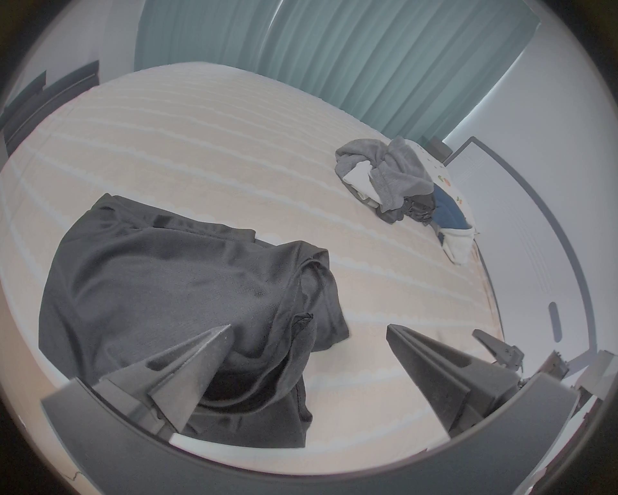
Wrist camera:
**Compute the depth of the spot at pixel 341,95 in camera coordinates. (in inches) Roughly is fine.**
41 in

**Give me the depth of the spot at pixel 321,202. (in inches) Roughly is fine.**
11 in

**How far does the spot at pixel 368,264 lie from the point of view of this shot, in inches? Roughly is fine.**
10 in

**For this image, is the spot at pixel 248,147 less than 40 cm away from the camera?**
Yes

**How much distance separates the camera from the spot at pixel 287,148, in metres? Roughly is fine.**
0.33 m

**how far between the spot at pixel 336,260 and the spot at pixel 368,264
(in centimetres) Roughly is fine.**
6 cm

